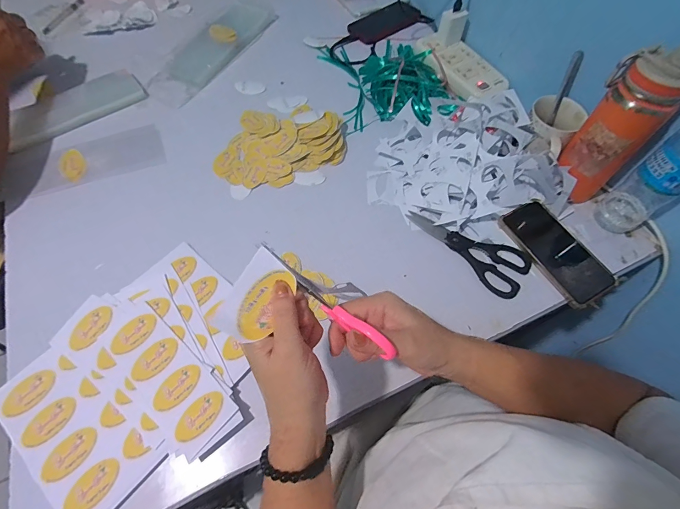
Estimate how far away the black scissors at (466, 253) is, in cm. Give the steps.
Edges: (406, 215), (525, 275)
Real size parallel to the image plane ~ 20.1 cm
Apparent size = sqrt((525 - 406)**2 + (275 - 215)**2) = 133 px
Focal length ~ 350 px
Depth = focal length * real size / apparent size = 350 * 20.1 / 133 = 52.9 cm
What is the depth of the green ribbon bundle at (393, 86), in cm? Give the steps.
Edges: (317, 48), (453, 98)
Real size parallel to the image plane ~ 28.7 cm
Apparent size = sqrt((453 - 317)**2 + (98 - 48)**2) = 145 px
Depth = focal length * real size / apparent size = 350 * 28.7 / 145 = 69.3 cm
